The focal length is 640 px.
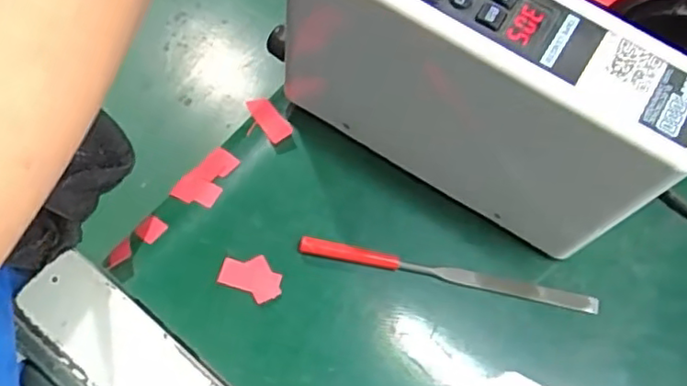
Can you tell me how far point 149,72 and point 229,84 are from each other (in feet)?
0.528

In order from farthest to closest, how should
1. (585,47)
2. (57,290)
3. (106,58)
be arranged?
1. (57,290)
2. (585,47)
3. (106,58)

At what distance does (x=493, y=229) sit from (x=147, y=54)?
108.8 centimetres

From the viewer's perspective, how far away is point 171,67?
1331mm

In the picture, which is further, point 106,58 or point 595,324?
point 595,324

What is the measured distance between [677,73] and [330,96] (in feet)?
0.824

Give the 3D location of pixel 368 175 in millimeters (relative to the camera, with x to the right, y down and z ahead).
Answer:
(16, -12, 418)

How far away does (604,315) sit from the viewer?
0.394 meters

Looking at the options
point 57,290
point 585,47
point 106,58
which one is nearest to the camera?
point 106,58

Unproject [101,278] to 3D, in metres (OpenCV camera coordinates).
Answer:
(-0.144, 0.051, 0.382)

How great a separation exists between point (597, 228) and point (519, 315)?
7.8 centimetres

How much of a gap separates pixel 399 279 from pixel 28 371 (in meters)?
0.226

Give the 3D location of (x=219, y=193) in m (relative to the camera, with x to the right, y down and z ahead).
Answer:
(-0.079, 0.000, 0.412)

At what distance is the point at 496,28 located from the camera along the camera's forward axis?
287 mm

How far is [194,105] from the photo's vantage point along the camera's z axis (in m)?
1.293

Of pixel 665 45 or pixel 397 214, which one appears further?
pixel 397 214

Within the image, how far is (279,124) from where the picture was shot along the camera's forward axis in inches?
18.08

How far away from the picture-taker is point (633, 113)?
279 millimetres

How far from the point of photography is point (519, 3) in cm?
29.2

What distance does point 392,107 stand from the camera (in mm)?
460

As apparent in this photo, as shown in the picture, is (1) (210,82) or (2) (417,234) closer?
(2) (417,234)

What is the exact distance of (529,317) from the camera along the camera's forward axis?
39.2cm
